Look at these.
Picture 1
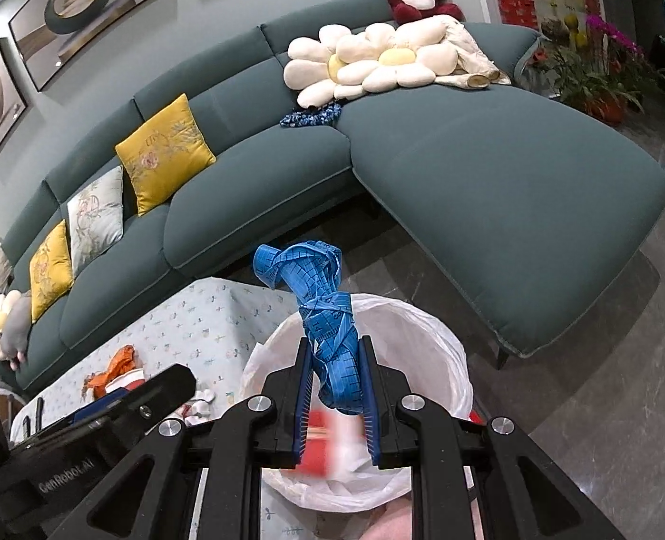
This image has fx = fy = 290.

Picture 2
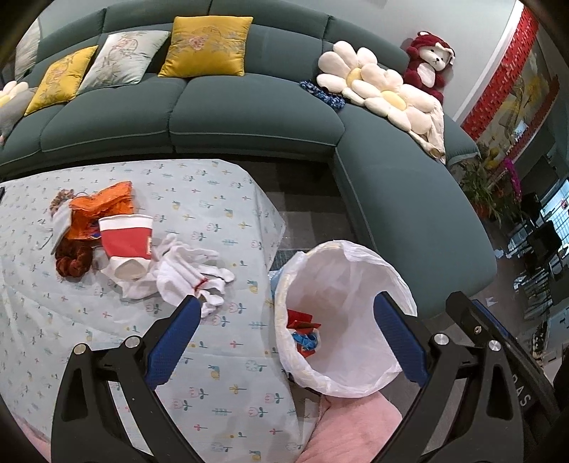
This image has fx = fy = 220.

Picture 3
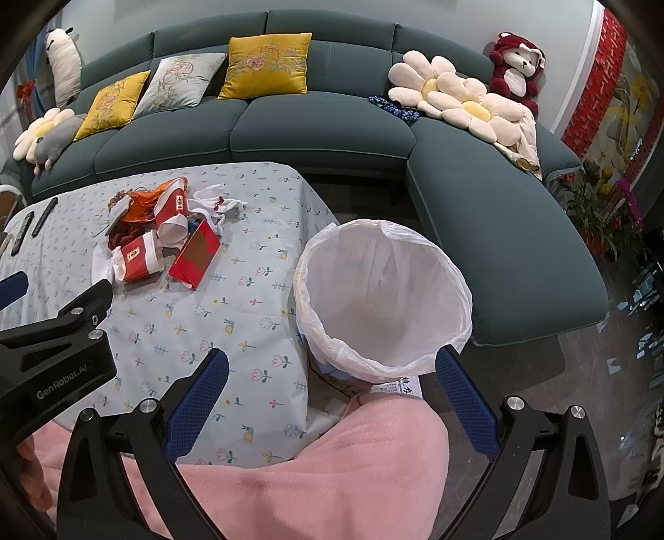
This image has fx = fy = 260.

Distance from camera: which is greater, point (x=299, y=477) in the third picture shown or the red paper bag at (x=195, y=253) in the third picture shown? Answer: red paper bag at (x=195, y=253) in the third picture shown
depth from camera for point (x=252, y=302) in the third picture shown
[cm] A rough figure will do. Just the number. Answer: 34
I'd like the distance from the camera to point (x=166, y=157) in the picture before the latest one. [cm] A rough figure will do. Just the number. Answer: 80
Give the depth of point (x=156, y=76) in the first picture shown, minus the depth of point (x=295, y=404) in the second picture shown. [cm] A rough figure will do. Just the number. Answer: 79
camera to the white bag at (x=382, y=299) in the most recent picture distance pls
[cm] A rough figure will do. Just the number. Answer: 52
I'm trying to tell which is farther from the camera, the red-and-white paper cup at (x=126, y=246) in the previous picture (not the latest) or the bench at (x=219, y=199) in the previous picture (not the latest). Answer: bench
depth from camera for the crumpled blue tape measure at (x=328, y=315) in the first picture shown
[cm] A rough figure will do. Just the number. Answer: 12
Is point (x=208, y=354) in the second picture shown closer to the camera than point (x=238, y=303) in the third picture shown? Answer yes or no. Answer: yes
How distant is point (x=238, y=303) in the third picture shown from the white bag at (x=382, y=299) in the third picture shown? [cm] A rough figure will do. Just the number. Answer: 30
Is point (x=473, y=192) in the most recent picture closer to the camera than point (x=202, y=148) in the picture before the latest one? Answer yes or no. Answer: yes
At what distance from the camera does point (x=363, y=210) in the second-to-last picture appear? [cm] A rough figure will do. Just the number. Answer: 69
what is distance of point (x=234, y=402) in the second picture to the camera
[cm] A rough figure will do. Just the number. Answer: 22
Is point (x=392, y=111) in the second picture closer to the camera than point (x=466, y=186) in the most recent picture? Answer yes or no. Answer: no
